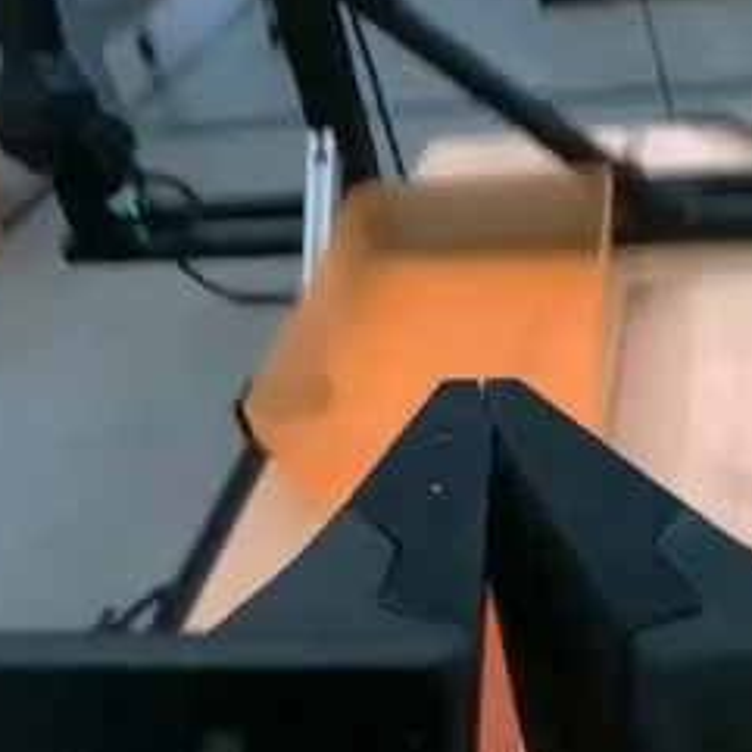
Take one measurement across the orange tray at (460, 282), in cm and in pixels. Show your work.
Real size ≈ 21.2 cm
Edges: (268, 352), (607, 326)
Size in pixels = √((607 − 268)² + (352 − 326)²) = 340 px
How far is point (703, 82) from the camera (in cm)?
275.3
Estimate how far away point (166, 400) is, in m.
2.126
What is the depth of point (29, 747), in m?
0.036
